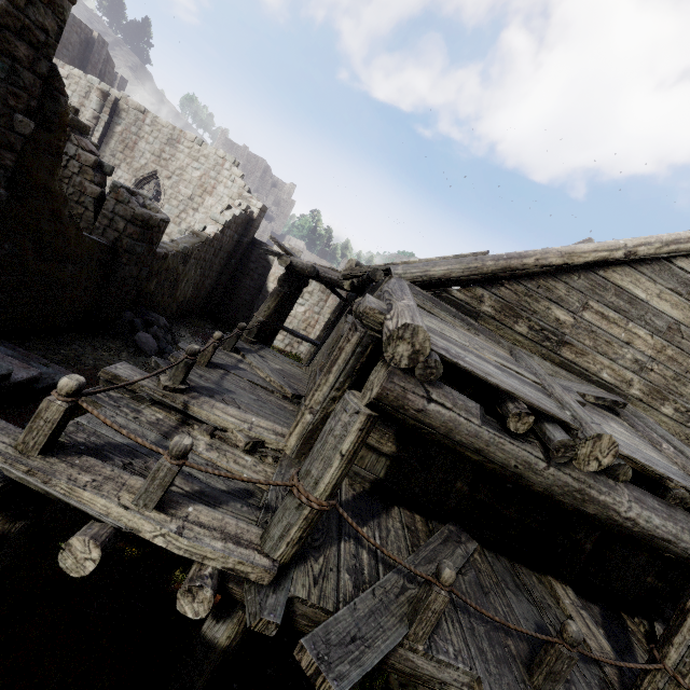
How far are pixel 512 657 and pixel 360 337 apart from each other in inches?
162

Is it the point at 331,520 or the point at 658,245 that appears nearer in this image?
the point at 331,520

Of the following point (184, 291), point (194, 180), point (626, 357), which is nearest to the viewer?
point (626, 357)

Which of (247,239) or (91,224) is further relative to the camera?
(247,239)

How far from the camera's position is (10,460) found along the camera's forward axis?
2.90 m

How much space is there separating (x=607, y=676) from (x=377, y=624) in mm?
3373

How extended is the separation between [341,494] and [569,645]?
2.93m

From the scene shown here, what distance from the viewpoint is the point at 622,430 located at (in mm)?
4496

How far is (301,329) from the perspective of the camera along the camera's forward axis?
2366cm

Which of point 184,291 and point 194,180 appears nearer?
point 184,291

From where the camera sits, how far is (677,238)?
542cm

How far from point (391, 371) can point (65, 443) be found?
329 centimetres

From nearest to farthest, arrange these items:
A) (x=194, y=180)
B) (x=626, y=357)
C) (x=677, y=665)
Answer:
1. (x=677, y=665)
2. (x=626, y=357)
3. (x=194, y=180)

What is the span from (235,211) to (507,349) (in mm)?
17264

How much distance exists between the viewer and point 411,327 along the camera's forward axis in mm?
3137

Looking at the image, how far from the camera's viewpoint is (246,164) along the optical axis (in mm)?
76625

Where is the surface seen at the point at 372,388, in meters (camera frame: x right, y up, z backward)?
(0.27, -0.43, -3.37)

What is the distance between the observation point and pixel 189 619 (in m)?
4.68

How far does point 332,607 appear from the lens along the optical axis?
3.28 metres

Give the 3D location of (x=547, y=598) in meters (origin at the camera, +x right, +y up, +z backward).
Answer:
(3.01, -3.79, -5.14)

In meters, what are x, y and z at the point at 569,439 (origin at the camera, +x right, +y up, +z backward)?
(2.16, -0.90, -3.31)

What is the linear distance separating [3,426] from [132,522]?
1.61 meters

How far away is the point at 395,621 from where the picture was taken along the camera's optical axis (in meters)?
3.38
